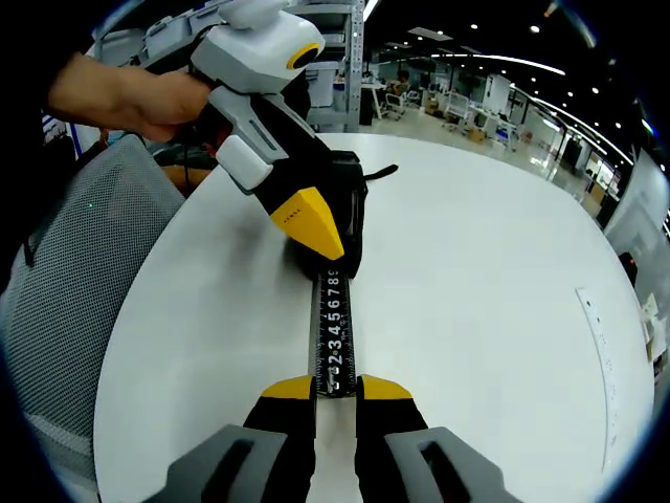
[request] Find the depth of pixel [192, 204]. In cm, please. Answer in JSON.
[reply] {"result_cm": 26.4}
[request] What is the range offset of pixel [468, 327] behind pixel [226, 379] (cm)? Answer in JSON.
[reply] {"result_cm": 2.9}
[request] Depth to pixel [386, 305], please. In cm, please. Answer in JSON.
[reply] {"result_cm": 16.9}
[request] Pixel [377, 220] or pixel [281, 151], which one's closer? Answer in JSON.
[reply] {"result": "pixel [281, 151]"}
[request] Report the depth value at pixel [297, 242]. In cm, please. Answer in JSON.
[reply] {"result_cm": 21.2}
